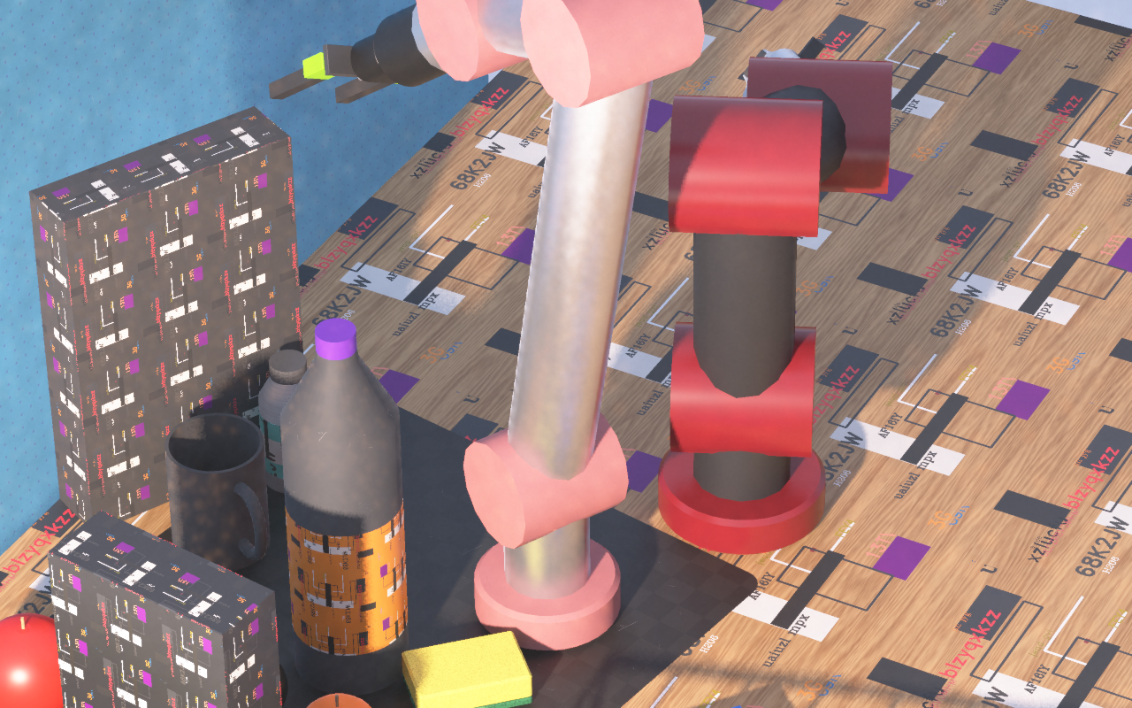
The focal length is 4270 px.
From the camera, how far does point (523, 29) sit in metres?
2.928

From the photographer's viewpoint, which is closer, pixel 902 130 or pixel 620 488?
pixel 620 488

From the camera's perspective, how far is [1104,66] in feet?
12.929

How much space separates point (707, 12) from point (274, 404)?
81.1 cm

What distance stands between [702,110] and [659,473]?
37.8 cm

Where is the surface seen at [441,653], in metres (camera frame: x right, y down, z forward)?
(-0.094, 0.227, 3.238)

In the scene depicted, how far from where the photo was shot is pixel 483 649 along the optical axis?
3.242m

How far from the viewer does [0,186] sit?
3.647m

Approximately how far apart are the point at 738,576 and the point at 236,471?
0.401 meters

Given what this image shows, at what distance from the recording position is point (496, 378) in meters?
3.564

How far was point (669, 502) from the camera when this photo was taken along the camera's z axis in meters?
3.382

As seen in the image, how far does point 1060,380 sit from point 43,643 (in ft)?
2.963

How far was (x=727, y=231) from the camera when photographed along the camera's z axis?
3.170 m

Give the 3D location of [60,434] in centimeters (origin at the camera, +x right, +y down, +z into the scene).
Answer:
(-40.0, 6.4, 338.6)

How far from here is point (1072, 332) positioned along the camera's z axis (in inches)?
142.07

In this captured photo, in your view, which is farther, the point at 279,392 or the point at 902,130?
the point at 902,130

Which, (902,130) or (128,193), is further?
(902,130)
